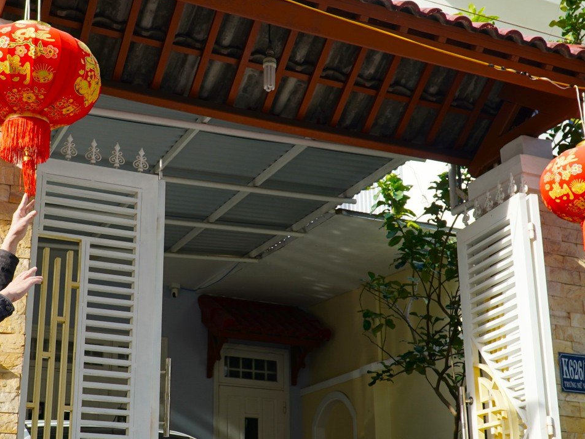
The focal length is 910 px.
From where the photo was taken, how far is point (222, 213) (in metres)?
8.57

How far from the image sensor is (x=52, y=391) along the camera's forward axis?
466 cm

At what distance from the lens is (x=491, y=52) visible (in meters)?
5.65

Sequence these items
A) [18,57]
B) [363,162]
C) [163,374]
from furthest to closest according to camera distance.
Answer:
[363,162], [163,374], [18,57]

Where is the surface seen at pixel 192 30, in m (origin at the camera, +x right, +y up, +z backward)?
(-0.62, 1.15, -5.55)

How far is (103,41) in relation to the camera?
560cm

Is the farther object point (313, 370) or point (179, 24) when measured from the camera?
point (313, 370)

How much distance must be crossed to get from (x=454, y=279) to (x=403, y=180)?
335 centimetres

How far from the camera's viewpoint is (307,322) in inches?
459

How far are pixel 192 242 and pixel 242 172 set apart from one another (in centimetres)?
213

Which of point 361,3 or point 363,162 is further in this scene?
point 363,162

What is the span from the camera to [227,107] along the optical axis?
589cm

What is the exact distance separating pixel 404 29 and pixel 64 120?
93.4 inches

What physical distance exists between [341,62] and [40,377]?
9.18 ft

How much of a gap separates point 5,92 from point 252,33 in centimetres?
210

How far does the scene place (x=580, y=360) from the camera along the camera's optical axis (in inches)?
227

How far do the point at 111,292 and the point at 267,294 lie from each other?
653 cm

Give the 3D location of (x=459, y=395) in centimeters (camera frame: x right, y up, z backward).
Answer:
(115, -122, -640)

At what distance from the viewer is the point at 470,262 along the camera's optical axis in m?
6.33

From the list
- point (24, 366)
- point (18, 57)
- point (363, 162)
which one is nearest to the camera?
point (18, 57)

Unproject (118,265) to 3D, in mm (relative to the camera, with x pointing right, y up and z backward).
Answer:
(-977, -255, -5030)

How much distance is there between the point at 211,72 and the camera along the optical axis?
581 centimetres

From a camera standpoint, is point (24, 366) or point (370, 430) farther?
point (370, 430)
